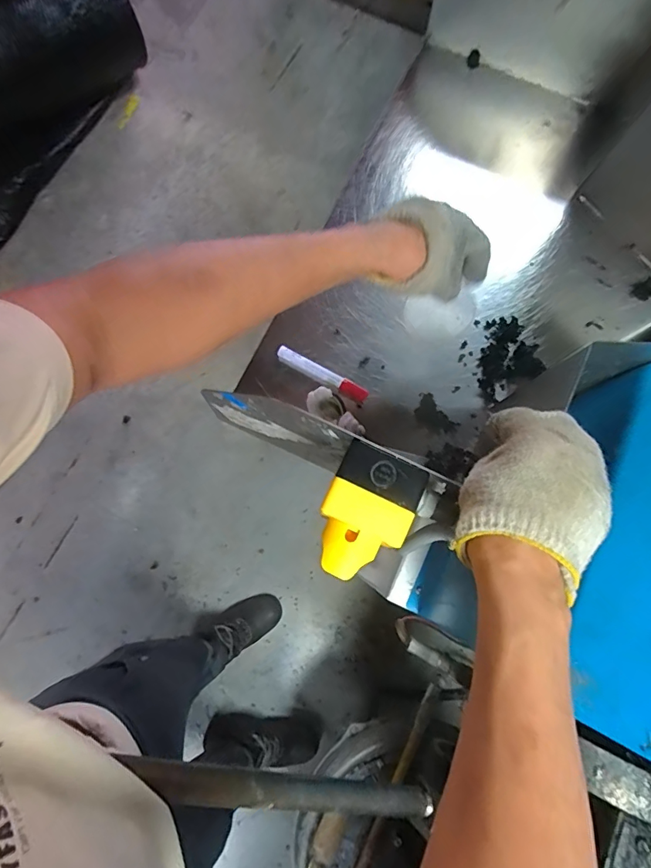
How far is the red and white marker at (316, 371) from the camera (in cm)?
60.3
